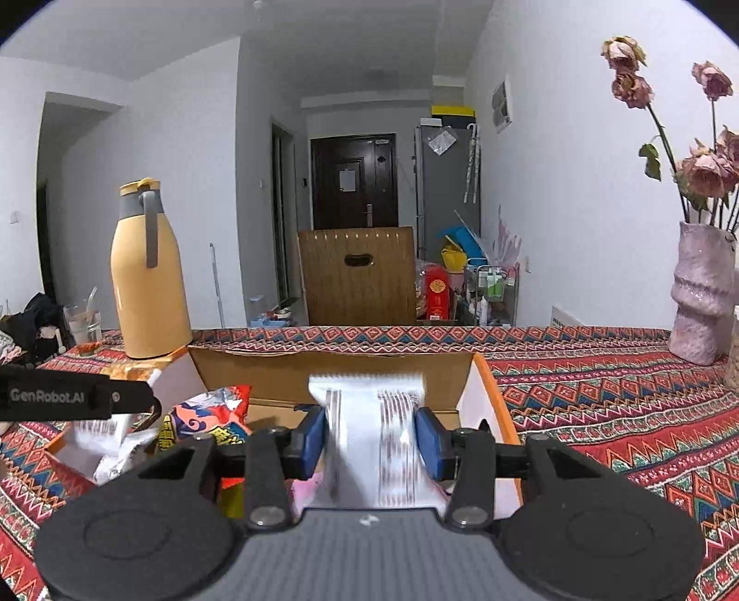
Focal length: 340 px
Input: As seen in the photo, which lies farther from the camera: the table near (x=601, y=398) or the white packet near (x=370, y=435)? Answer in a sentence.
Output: Of the two, the table near (x=601, y=398) and the white packet near (x=370, y=435), the farther is the table.
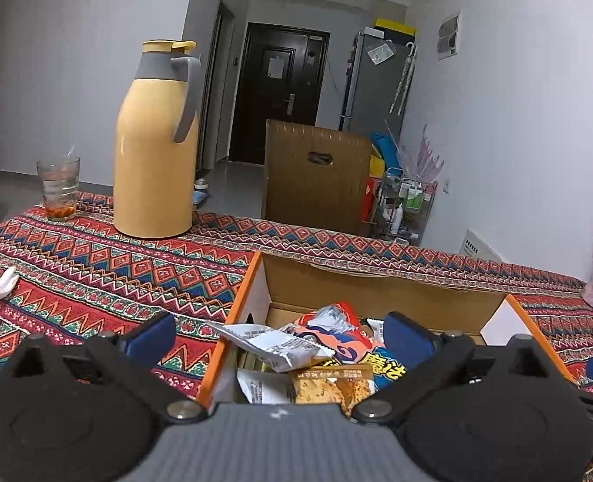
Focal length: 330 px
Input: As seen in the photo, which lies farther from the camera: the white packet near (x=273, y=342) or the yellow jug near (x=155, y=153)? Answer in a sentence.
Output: Of the two, the white packet near (x=273, y=342) and the yellow jug near (x=155, y=153), the farther is the yellow jug.
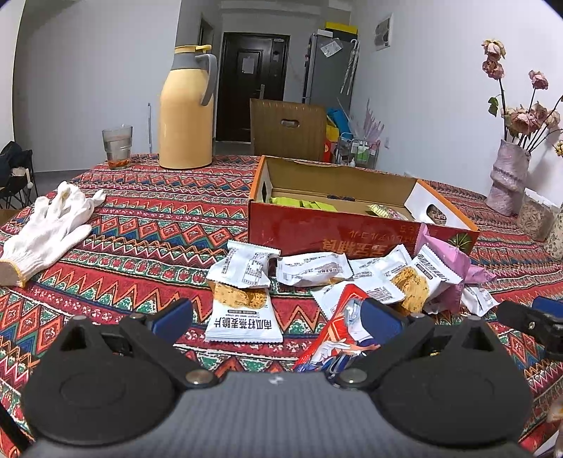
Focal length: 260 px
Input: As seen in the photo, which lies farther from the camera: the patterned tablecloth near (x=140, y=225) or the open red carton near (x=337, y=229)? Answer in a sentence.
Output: Of the two, the patterned tablecloth near (x=140, y=225) and the open red carton near (x=337, y=229), the farther is the patterned tablecloth.
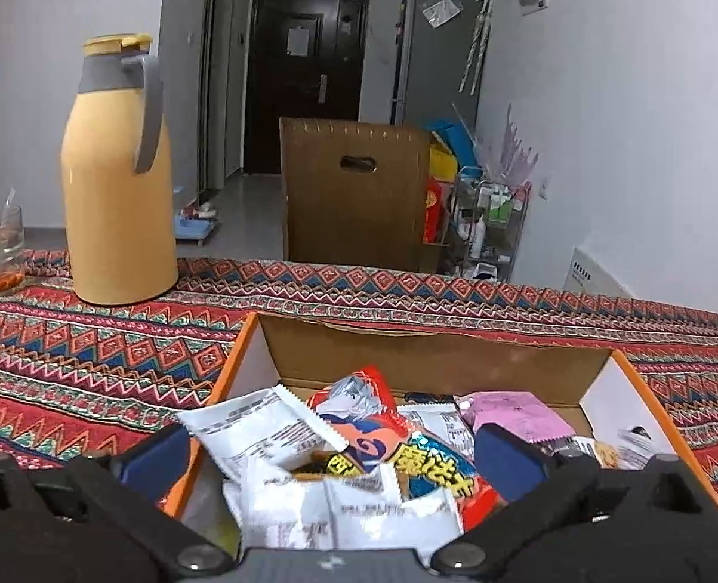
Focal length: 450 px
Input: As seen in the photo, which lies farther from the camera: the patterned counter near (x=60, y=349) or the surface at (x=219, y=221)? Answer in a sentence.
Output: Of the two, the patterned counter near (x=60, y=349) and the surface at (x=219, y=221), the farther is the surface at (x=219, y=221).
